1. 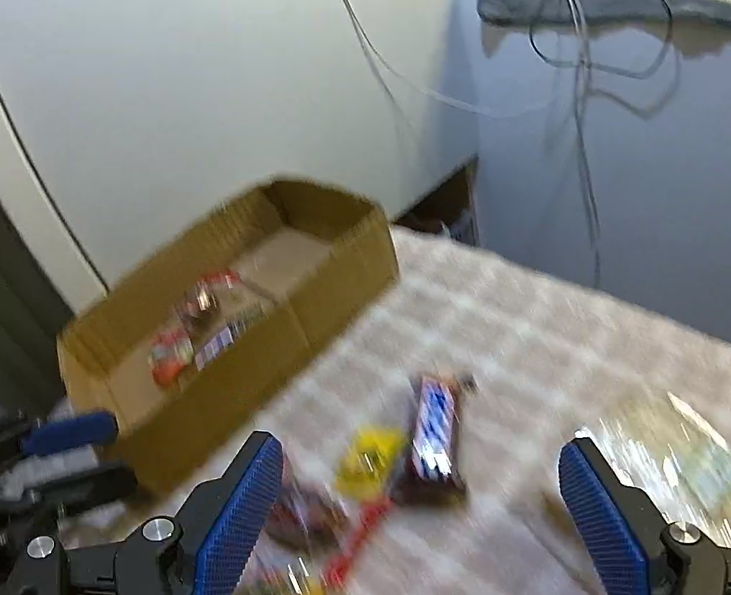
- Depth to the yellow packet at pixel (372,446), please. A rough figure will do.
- About 24 cm
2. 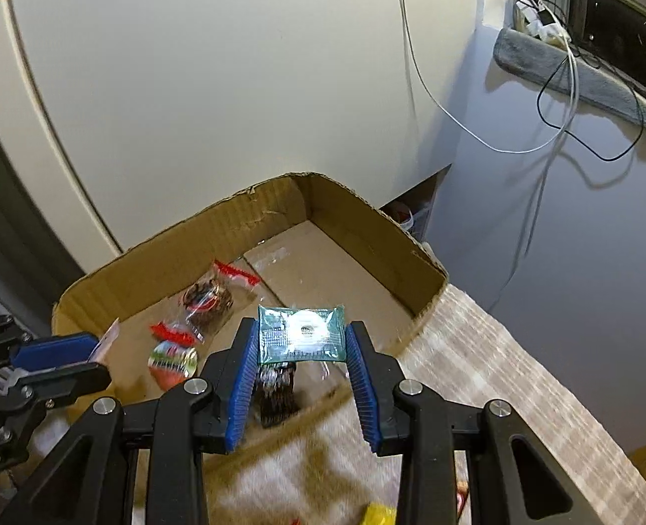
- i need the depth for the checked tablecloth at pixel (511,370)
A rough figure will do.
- About 20 cm
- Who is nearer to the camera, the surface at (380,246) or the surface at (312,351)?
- The surface at (312,351)
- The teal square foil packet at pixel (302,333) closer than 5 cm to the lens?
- No
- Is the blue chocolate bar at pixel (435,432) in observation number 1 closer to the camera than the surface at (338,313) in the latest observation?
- No
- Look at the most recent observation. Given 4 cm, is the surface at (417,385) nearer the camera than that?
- No
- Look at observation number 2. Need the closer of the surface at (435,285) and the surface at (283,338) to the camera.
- The surface at (283,338)
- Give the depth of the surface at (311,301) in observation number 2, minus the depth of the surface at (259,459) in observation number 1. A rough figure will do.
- 15 cm
